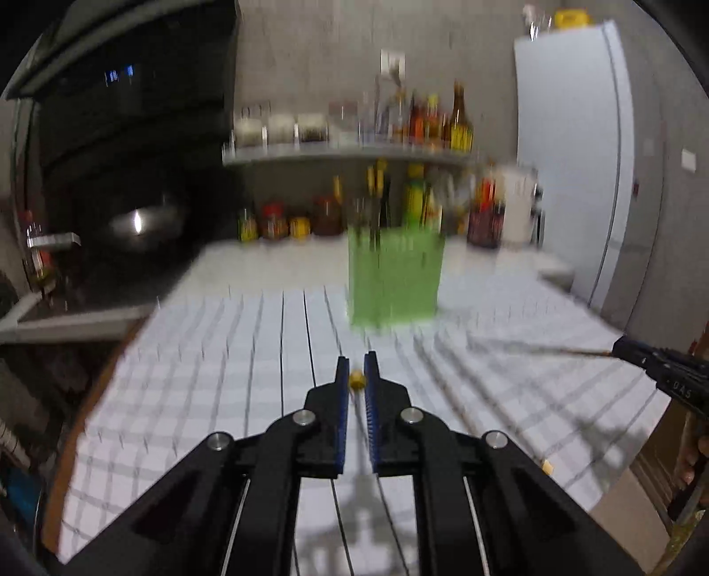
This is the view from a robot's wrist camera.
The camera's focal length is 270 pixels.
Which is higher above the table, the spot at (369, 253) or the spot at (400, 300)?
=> The spot at (369, 253).
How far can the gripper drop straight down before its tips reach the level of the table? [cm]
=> 13.9 centimetres.
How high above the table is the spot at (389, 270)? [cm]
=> 9.1 centimetres.
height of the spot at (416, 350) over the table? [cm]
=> 0.0 centimetres.
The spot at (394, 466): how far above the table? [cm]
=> 15.7 centimetres.
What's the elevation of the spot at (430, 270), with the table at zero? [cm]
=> 8.6 centimetres.
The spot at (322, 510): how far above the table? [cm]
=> 0.0 centimetres.
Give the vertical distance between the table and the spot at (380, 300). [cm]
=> 4.3 centimetres.
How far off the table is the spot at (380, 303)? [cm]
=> 3.8 centimetres.
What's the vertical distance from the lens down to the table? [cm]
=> 23.1 centimetres.
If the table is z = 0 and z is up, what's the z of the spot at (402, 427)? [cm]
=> 15.9 centimetres.
